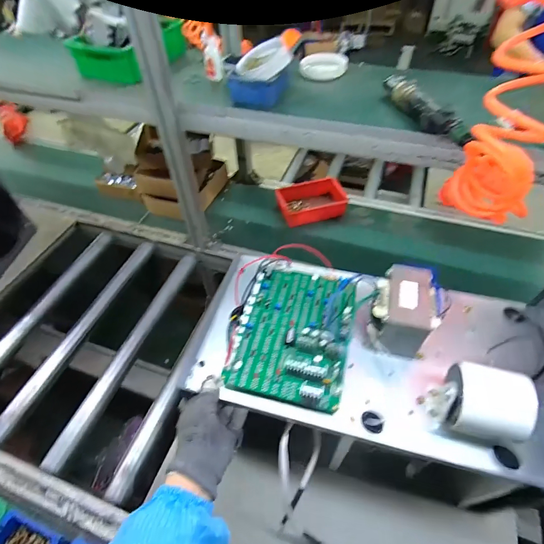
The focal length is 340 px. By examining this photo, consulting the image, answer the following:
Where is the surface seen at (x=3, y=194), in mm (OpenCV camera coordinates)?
(-704, -204, 899)

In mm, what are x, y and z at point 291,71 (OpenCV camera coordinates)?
(43, -453, 774)

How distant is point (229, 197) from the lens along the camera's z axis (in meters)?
1.13

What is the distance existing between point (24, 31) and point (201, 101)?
123.3 centimetres

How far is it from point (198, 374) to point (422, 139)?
538mm

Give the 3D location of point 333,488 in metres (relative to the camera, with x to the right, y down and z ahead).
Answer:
(0.114, 0.400, 0.634)

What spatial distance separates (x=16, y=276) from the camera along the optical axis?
0.93 meters

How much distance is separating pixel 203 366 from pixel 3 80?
162.7 cm

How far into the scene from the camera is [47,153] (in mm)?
1437

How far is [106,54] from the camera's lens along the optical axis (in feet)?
2.34

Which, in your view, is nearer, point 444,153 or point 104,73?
point 444,153

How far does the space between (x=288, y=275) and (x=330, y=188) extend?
0.58m

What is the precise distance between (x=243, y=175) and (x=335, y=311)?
750 millimetres

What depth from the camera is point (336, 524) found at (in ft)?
1.99

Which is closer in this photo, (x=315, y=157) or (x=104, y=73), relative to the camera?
(x=104, y=73)

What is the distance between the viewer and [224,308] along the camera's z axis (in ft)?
1.79

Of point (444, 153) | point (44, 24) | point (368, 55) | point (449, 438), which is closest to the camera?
point (449, 438)

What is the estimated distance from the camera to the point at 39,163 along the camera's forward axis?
142.9 cm

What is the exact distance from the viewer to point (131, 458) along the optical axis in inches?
25.58

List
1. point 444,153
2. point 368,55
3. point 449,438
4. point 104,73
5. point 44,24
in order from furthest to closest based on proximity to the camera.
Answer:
point 368,55 → point 44,24 → point 104,73 → point 444,153 → point 449,438

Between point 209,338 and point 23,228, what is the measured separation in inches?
31.87

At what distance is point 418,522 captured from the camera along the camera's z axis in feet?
1.93

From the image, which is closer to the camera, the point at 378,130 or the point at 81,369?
the point at 378,130
